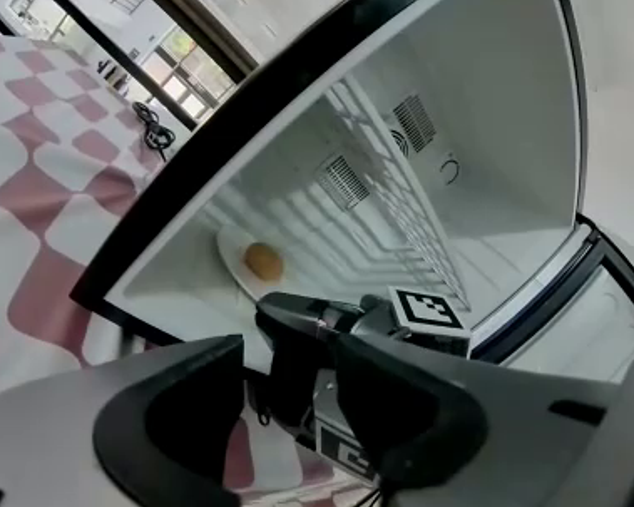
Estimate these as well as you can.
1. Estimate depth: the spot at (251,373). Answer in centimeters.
24.2 centimeters.
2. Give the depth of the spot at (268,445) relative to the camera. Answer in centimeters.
23.8 centimeters.
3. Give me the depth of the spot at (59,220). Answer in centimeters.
17.2 centimeters.
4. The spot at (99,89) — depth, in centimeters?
33.9 centimeters.
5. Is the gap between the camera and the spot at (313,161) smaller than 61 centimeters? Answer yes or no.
Yes.
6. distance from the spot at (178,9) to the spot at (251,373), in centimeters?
72.2 centimeters.
